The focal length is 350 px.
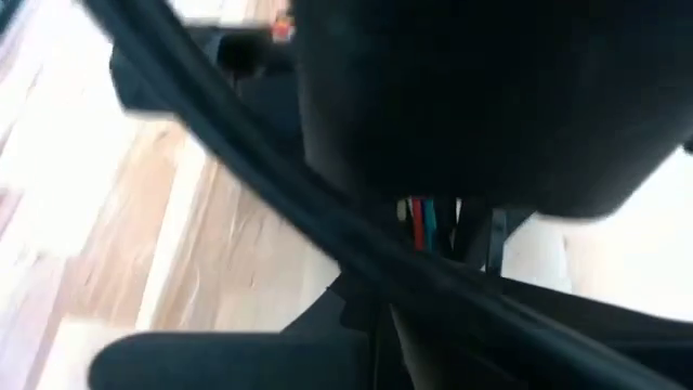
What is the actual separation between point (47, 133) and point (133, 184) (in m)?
0.100

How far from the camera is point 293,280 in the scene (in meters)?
0.209

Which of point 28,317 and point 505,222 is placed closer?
point 505,222

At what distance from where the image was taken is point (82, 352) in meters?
0.201

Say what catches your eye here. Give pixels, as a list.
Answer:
- cables [428,221]

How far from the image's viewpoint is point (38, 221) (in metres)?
0.242

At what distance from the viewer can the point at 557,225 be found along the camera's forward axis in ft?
0.669

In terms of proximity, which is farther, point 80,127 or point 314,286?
point 80,127

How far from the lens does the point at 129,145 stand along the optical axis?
26.3 cm

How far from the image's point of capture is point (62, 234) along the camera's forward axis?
0.773ft

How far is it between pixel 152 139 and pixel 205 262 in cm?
11.2

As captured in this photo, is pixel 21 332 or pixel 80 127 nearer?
pixel 21 332

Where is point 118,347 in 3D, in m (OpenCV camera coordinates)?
(-0.024, 0.016, 0.037)

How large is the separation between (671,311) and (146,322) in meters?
0.286

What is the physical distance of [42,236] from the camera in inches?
9.30

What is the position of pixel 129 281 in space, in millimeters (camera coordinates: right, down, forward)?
(-135, 52, 217)

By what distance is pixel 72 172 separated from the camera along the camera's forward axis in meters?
0.257

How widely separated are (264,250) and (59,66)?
26.8cm
